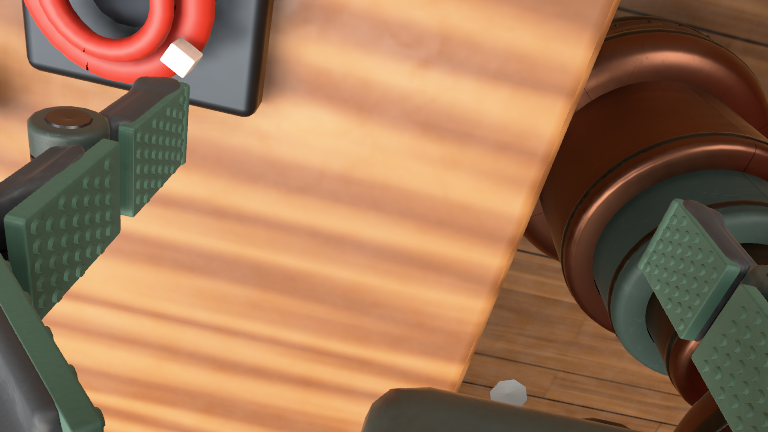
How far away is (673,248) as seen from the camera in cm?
16.4

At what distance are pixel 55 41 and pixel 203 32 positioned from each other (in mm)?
78

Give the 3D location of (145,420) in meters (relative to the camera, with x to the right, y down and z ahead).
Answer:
(-0.224, 0.192, 0.558)

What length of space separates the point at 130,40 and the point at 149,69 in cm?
2.0

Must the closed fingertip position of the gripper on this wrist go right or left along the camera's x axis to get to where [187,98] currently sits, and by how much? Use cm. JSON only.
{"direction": "left", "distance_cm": 6.6}

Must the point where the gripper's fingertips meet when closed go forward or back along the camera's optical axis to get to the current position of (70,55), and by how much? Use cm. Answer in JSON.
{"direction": "forward", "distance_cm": 14.0}

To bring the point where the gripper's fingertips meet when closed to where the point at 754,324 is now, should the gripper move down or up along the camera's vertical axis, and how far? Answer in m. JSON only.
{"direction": "down", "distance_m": 0.034}

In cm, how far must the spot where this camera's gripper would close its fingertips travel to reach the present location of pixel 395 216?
25.5

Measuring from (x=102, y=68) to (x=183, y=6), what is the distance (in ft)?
0.194

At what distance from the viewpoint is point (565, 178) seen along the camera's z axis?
3.256 ft

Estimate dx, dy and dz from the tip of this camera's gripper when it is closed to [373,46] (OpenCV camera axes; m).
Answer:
(-0.019, -0.093, 0.192)

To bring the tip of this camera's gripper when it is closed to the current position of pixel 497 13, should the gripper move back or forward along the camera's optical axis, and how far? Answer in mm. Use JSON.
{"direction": "forward", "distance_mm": 178}

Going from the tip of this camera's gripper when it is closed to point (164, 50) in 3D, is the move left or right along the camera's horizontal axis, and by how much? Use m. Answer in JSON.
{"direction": "left", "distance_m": 0.126}

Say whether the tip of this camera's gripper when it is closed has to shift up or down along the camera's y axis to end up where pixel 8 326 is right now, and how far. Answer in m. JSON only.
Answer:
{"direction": "down", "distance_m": 0.026}

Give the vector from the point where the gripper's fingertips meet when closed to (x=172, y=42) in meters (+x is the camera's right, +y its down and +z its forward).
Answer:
(-0.121, -0.078, 0.133)

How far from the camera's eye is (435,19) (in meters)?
0.354

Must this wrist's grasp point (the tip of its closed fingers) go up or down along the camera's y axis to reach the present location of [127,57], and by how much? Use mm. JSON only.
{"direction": "up", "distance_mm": 69}

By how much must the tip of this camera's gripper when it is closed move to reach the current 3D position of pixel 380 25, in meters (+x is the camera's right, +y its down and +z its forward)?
(-0.014, -0.104, 0.186)

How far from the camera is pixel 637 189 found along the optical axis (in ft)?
2.819

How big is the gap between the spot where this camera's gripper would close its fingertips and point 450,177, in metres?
0.238
